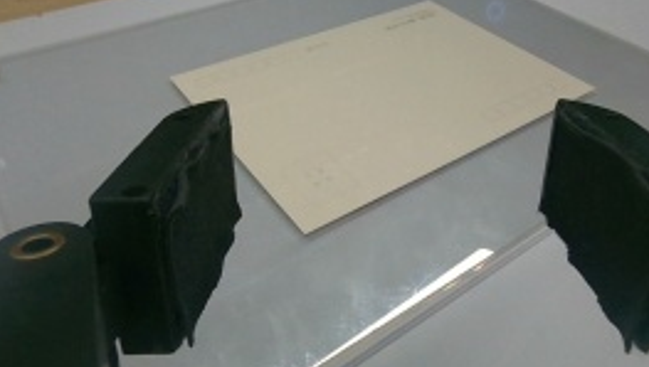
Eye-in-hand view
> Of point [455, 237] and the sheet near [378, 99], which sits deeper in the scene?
the sheet near [378, 99]
